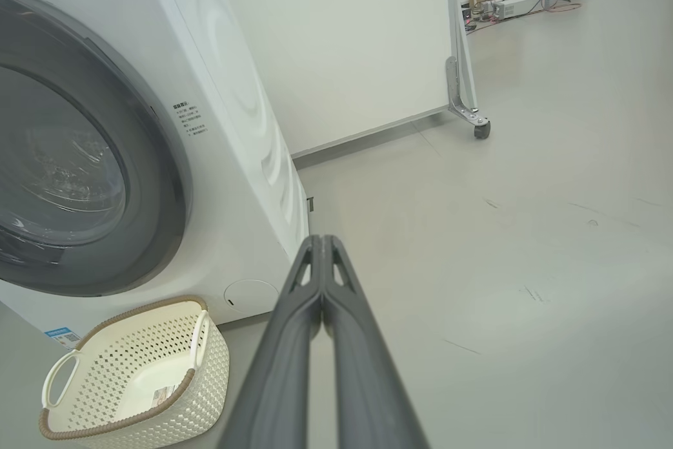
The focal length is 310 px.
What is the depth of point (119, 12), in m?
0.362
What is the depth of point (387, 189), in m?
0.970
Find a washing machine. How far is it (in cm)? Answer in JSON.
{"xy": [99, 176], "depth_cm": 49.2}
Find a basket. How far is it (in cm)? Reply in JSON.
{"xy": [144, 391], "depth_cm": 64.8}
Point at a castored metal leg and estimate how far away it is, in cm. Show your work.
Location: (457, 108)
Endpoints: (445, 71), (481, 138)
Size in pixels = √((481 - 445)² + (138 - 71)²) = 76 px
True size ≈ 25.5 cm
Depth = focal length × true size / size in pixels = 310 × 25.5 / 76 = 104.0 cm
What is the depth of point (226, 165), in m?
0.477
